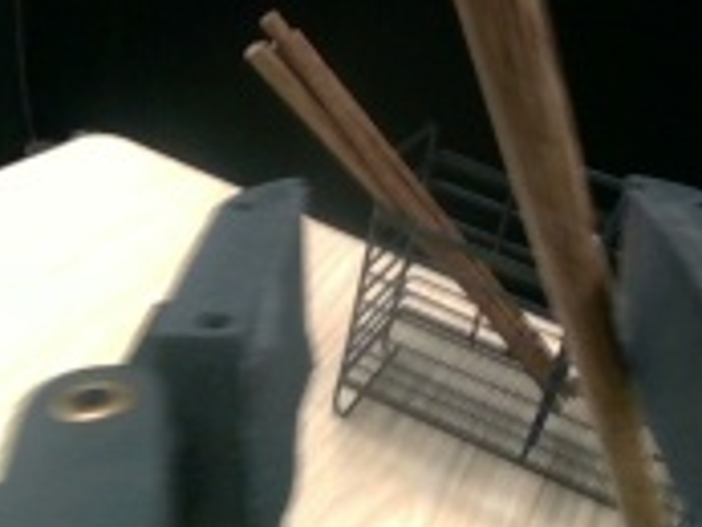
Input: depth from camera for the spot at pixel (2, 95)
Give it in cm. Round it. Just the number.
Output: 156
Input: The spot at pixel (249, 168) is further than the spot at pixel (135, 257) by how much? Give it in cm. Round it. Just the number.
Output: 91
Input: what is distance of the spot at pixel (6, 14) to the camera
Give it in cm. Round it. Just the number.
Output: 148
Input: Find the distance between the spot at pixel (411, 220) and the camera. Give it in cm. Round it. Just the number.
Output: 40
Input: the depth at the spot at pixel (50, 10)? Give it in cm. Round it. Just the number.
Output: 152
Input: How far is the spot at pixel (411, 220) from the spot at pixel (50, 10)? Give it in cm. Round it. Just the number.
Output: 132
